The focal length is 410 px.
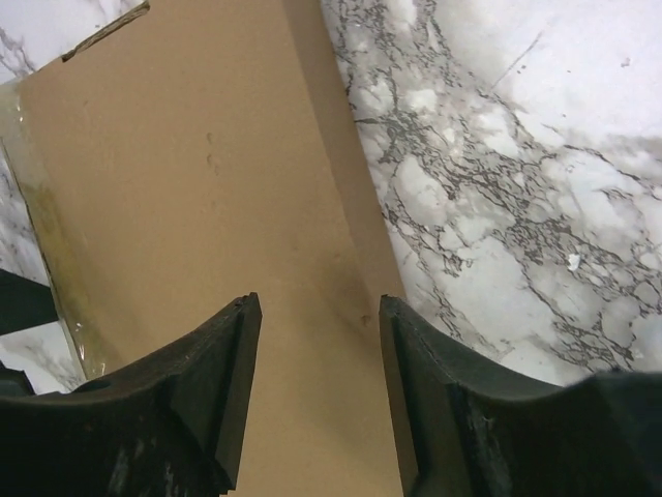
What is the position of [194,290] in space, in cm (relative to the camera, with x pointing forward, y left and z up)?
(20.2, 7.0, -1.9)

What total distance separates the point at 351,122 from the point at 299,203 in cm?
6.9

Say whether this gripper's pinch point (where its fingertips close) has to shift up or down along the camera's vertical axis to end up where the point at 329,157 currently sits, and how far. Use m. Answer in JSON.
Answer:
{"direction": "up", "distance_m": 0.059}

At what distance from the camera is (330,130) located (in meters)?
0.179

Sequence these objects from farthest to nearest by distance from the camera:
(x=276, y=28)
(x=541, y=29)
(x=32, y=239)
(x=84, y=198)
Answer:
(x=32, y=239)
(x=84, y=198)
(x=541, y=29)
(x=276, y=28)

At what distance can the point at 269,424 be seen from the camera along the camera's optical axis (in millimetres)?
201

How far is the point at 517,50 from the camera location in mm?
194

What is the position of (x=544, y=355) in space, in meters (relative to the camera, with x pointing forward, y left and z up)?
(0.214, -0.112, -0.055)

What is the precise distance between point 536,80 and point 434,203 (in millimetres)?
75

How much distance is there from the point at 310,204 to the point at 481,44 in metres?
0.119

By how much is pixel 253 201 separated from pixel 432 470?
0.137 meters

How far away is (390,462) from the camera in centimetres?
18.3

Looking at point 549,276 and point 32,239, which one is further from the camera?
point 32,239

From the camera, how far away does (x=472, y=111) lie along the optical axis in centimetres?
20.5

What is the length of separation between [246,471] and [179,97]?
190 mm

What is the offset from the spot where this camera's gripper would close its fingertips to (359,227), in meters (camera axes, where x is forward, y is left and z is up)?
(0.034, -0.017, 0.030)

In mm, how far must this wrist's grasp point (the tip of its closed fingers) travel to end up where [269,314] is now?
49

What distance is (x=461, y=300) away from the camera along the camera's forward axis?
22.3 cm

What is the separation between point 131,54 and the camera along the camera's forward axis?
0.629 ft

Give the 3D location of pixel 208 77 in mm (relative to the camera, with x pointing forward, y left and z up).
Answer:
(180, 56, 78)

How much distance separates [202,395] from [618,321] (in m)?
0.205

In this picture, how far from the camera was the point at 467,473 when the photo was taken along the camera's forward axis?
0.194ft

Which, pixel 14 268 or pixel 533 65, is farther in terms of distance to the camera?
pixel 14 268

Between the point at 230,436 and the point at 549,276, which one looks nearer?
the point at 230,436

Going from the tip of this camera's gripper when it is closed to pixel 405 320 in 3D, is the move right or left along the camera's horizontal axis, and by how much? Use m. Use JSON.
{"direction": "right", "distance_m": 0.025}

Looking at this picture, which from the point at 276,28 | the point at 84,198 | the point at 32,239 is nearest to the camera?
the point at 276,28

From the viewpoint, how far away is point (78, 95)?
0.206 m
